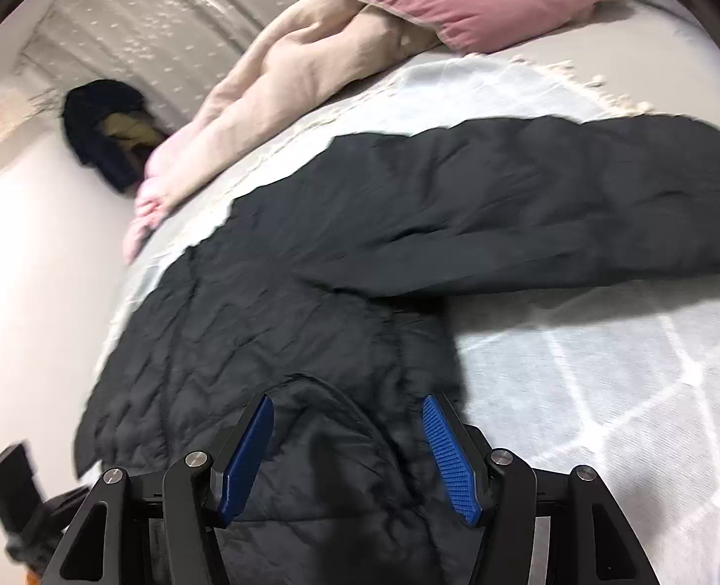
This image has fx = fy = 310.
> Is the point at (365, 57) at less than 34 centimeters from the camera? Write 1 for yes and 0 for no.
0
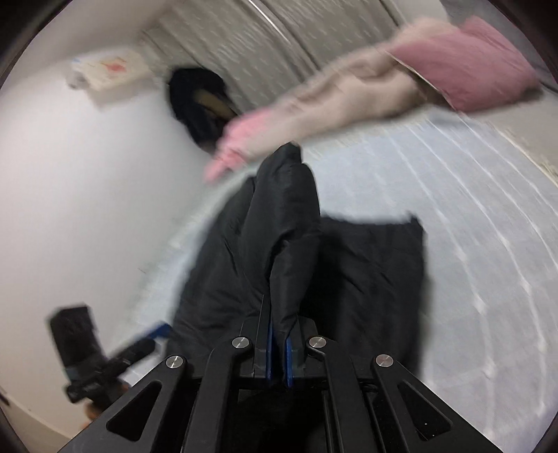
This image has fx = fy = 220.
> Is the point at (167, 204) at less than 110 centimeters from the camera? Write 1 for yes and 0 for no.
0
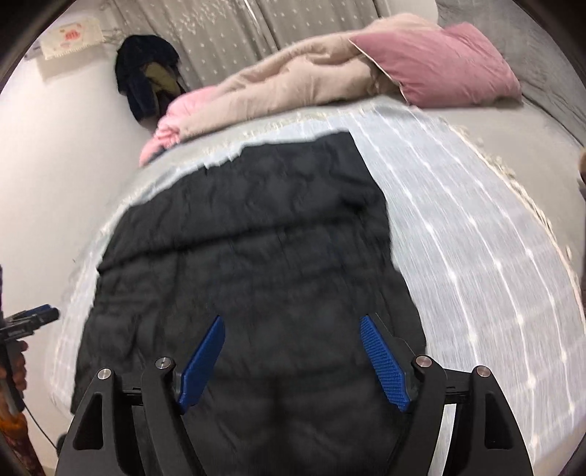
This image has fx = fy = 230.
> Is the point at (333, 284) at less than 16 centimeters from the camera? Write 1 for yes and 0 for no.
0
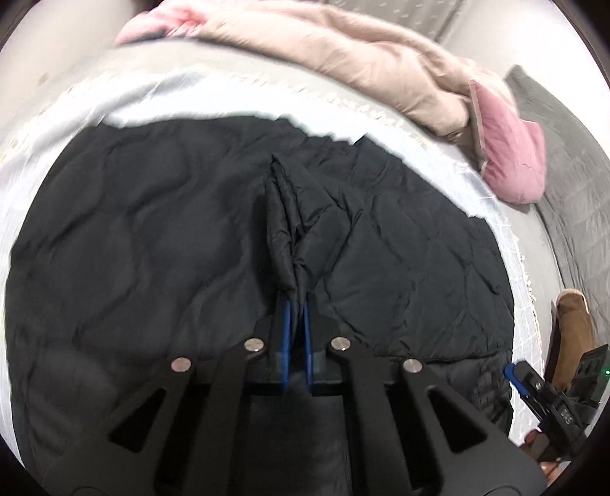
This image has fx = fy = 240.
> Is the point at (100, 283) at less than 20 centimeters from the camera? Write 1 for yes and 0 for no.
1
